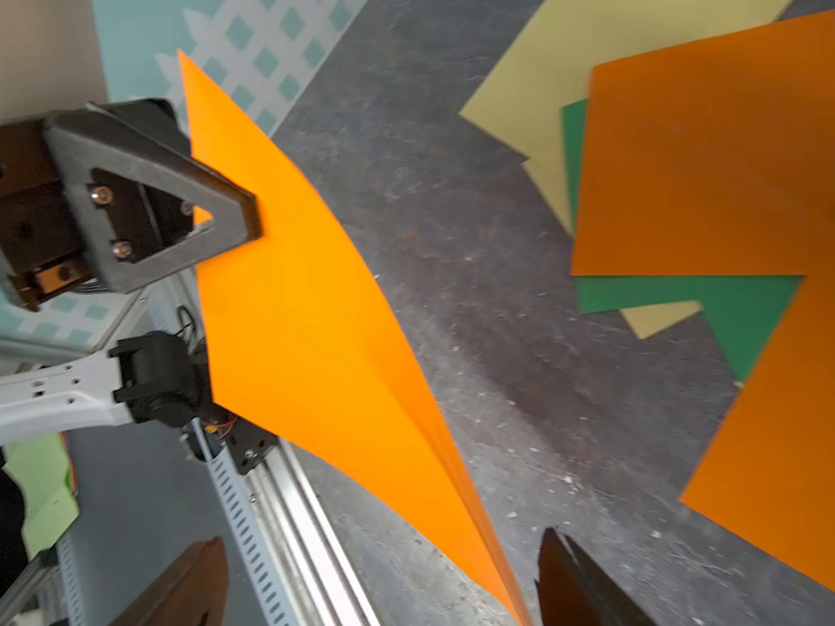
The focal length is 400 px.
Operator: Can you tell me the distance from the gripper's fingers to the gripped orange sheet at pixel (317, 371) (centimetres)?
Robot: 8.9 centimetres
